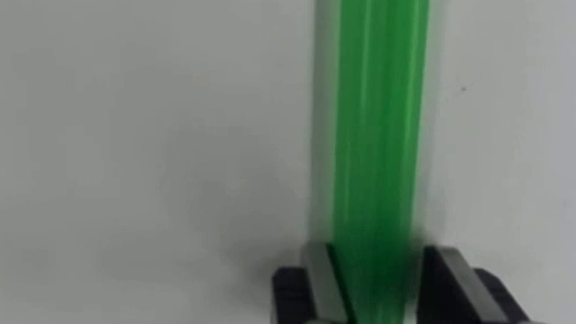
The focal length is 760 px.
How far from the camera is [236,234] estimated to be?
6.33 inches

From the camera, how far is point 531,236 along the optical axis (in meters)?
0.170

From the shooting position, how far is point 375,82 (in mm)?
151

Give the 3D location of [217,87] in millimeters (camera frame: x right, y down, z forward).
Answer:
(-14, -15, 150)

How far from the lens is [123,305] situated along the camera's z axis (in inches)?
6.40

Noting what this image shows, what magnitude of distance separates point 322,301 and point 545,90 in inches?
2.55

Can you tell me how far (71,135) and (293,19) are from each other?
50 mm

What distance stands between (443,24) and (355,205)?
40 mm

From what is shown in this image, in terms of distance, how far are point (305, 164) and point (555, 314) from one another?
0.229ft

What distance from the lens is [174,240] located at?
0.523 ft

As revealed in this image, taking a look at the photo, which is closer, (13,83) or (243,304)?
(13,83)

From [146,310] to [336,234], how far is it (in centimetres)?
4.5

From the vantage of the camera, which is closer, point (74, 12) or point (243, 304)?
point (74, 12)

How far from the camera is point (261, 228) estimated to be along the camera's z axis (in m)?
0.161

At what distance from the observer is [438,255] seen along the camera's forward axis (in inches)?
6.26

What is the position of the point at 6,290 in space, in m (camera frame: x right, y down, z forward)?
(-0.061, 0.028, 0.158)

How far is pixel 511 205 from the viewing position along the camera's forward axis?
0.167 meters

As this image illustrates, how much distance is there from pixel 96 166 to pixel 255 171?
0.033 meters

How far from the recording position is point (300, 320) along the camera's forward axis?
0.431 ft

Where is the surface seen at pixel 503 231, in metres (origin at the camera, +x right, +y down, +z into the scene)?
(0.047, 0.015, 0.169)
